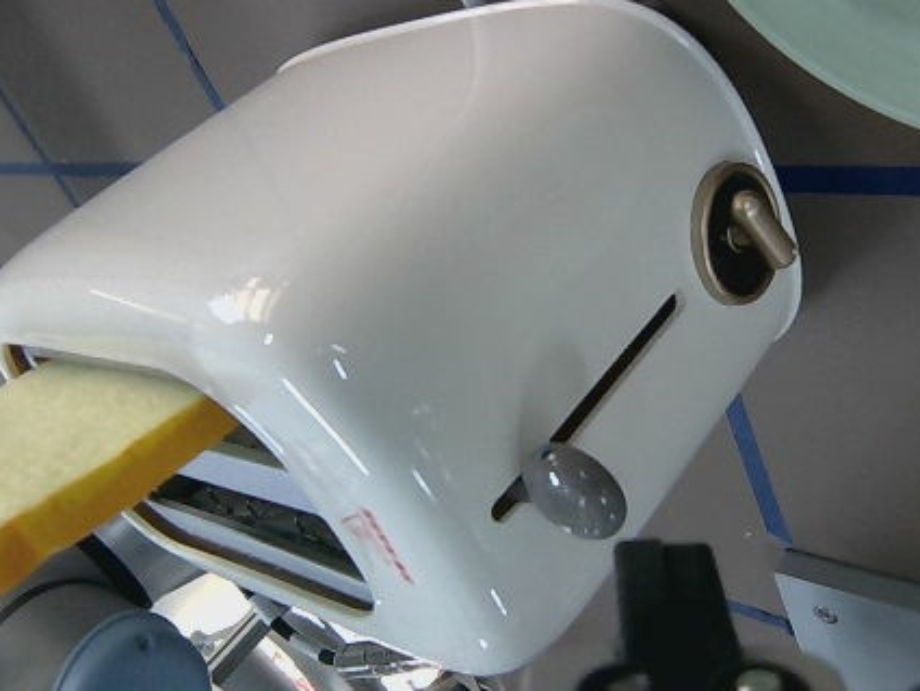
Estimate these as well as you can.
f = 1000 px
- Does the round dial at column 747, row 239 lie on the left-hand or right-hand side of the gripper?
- The answer is right.
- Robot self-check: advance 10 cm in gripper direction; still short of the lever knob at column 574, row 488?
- No
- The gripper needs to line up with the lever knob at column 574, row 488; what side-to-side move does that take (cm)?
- 1.6 cm to the left to line up with the lever knob at column 574, row 488.
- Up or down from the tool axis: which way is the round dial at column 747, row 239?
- In the end effector's frame, pointing straight at the round dial at column 747, row 239 requires the gripper to move up.
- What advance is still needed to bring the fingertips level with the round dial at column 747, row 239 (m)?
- I'd say 0.139 m.
